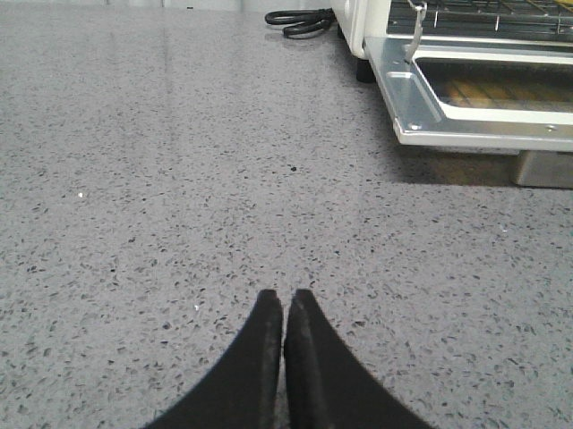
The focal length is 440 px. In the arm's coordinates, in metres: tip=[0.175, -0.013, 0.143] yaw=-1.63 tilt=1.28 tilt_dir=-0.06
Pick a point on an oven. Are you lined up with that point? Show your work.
Oven: at (506, 63)
Where the gripper would land if it went straight down: (278, 405)
Gap right in the image ≈ 0.167 m
Gap up in the image ≈ 0.257 m
Image right, in the arm's axes = (cos(yaw), sin(yaw)) = (cos(-1.63), sin(-1.63)) = (-0.059, -0.998)
Image up, in the arm's axes = (-sin(yaw), cos(yaw)) = (0.998, -0.059)
Move = gap right × image right + gap up × image up = 0.167 × (-0.059, -0.998) + 0.257 × (0.998, -0.059) = (0.247, -0.182) m
New position = tip + move = (0.175, -0.013) + (0.247, -0.182) = (0.422, -0.195) m
Length of the move = √(0.247² + (-0.182)²) = 0.307 m
Lined up (within 0.02 m)? 0.307 ≥ 0.02, so no
